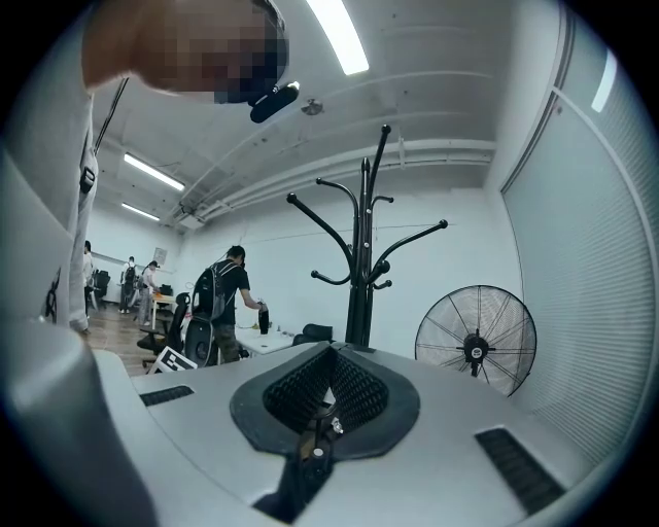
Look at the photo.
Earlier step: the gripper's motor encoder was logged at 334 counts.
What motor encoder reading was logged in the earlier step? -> The motor encoder was logged at 334 counts.
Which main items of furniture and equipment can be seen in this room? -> Coat rack, round fan, desks, office chairs
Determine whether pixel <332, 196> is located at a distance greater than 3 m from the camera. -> No
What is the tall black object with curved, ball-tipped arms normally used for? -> Hanging coats, hats and bags
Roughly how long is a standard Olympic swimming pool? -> An Olympic swimming pool is 50 metres long.
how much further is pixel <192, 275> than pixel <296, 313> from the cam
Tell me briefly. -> Something like 1.37 m.
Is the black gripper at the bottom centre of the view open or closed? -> Partly open, with nothing held
